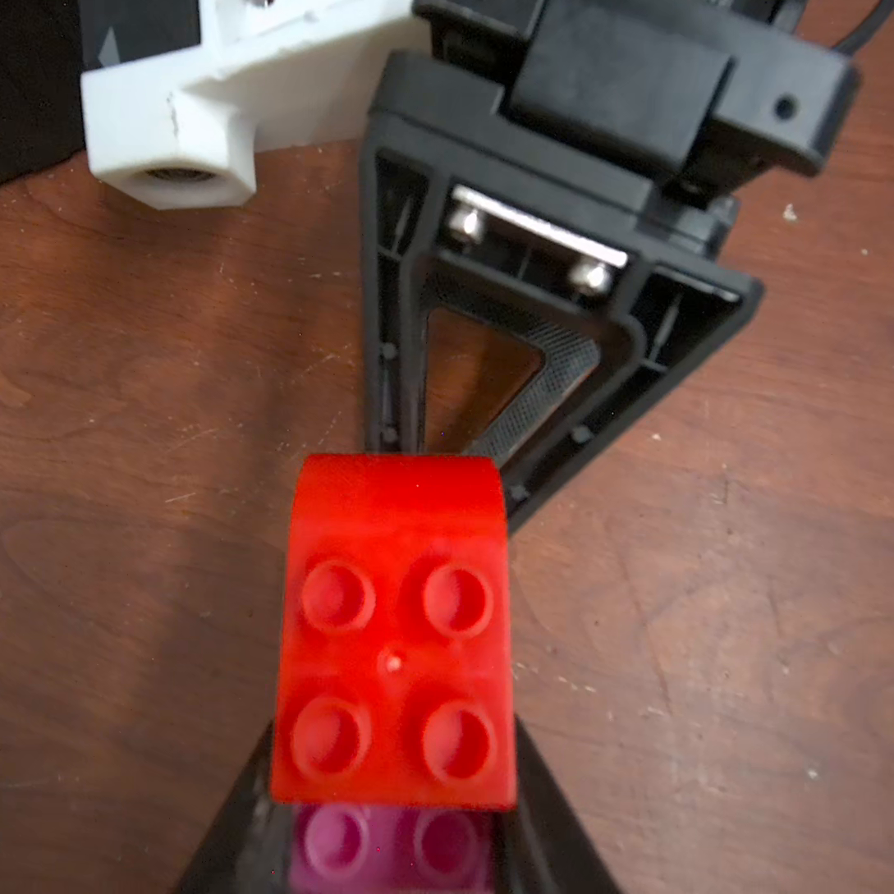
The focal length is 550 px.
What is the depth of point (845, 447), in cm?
17.7
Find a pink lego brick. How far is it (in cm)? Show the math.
Position in the image: (363, 847)
Edge pixels: (291, 848), (491, 848)
Apparent size = 491 - 291 = 200 px
Actual size ~ 2.6 cm
Distance from the camera = focal length * actual size / apparent size = 550 * 2.6 / 200 = 7.2 cm
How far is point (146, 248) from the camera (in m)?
0.22
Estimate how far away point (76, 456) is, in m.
0.20
